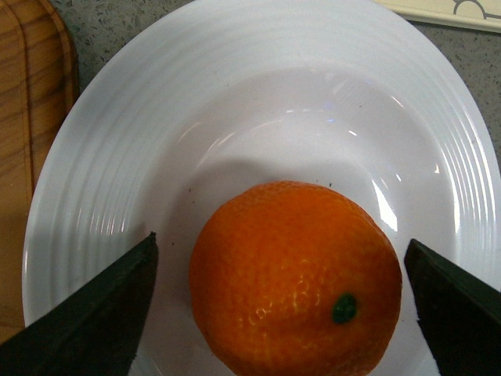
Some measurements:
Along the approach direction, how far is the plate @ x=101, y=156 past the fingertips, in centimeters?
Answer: 1.3 cm.
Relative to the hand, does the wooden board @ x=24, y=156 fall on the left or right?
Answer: Confirmed: left.
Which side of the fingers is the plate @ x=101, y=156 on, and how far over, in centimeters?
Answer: 5.8 cm to the left to line up with the plate @ x=101, y=156.
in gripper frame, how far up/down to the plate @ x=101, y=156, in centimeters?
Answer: For the arm to point straight at the plate @ x=101, y=156, its up/down shift in the tool frame is 2.7 cm up.
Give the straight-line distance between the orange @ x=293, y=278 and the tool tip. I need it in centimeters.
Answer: Estimated at 1.9 cm.
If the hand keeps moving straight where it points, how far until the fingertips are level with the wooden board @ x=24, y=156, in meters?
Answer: About 0.022 m, forward only.
